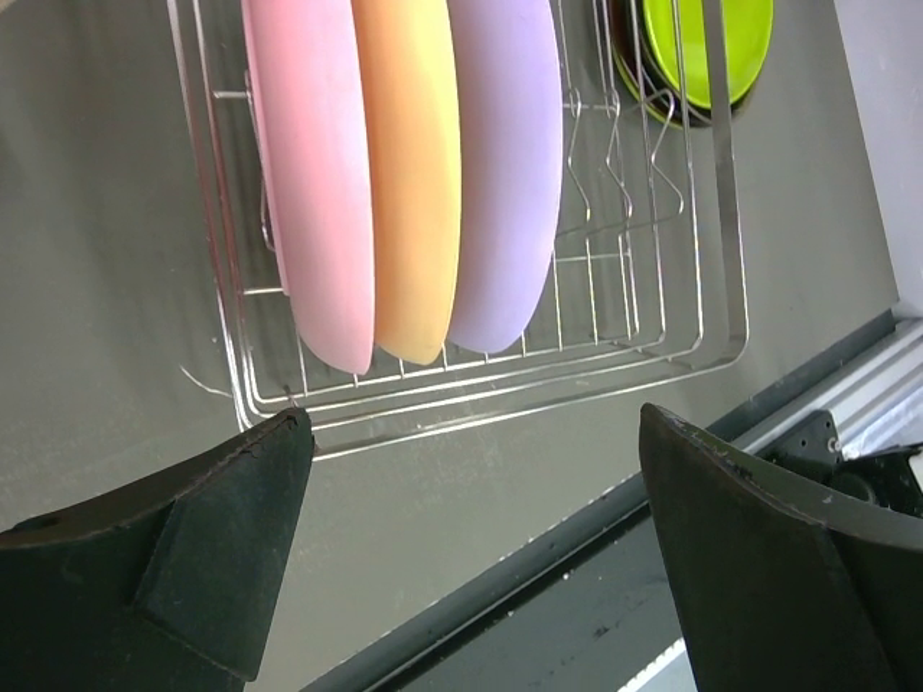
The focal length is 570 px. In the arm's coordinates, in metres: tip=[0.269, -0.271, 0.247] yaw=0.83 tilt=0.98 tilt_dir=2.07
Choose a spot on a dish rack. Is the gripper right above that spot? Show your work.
Dish rack: pixel (642, 309)
Spot straight below the gripper: (318, 387)
Gap right in the image ≈ 0.260 m
Gap up in the image ≈ 0.060 m
Image right, in the arm's axes = (cos(yaw), sin(yaw)) = (cos(0.83), sin(0.83)) = (0.675, 0.738)
Image up, in the arm's axes = (-sin(yaw), cos(yaw)) = (-0.738, 0.675)
Move = gap right * image right + gap up * image up = 0.260 * (0.675, 0.738) + 0.060 * (-0.738, 0.675) = (0.131, 0.232) m
New position = tip + move = (0.269, -0.271) + (0.131, 0.232) = (0.400, -0.039) m
Length of the move = sqrt(0.131^2 + 0.232^2) = 0.266 m
Lined up (within 0.02 m)? 0.266 >= 0.02, so no
